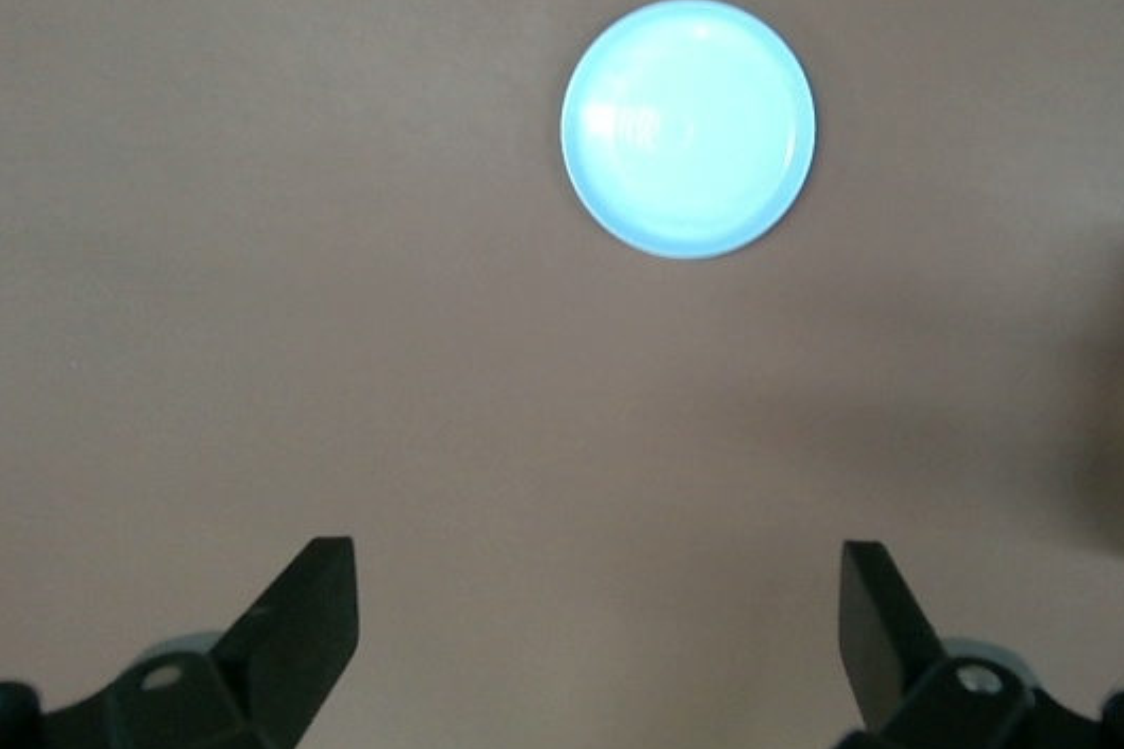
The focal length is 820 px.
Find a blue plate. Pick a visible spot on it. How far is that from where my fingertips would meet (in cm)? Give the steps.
Where the fingertips would meet: at (597, 587), depth ≈ 16.4 cm
Blue plate: at (688, 107), depth ≈ 61.1 cm
Forward = object depth - fingertip depth = 61.1 - 16.4 = 44.7 cm
Right of the fingertips ≈ 3.9 cm
Down from the fingertips ≈ -18.8 cm
Distance = √(forward² + right² + down²) = √(44.7² + 3.9² + (-18.8)²) = 48.6 cm
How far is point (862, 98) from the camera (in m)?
0.61
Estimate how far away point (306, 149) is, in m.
0.64
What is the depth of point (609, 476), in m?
0.65
